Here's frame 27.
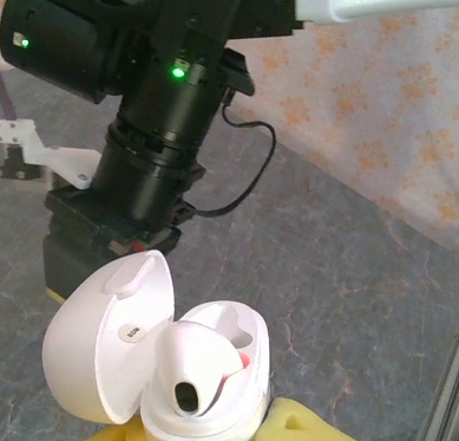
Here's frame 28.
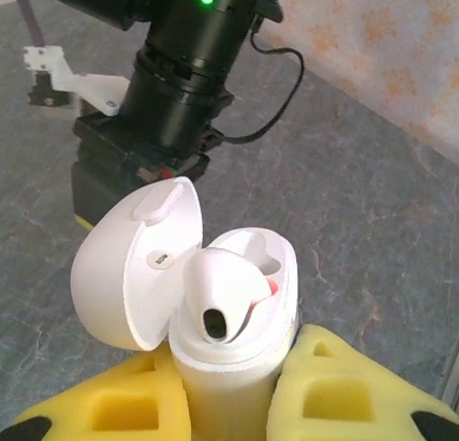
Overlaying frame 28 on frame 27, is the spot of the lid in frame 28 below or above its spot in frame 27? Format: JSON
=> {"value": "above"}
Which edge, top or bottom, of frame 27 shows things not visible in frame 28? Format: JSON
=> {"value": "top"}
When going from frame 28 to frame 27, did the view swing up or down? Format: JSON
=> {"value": "up"}
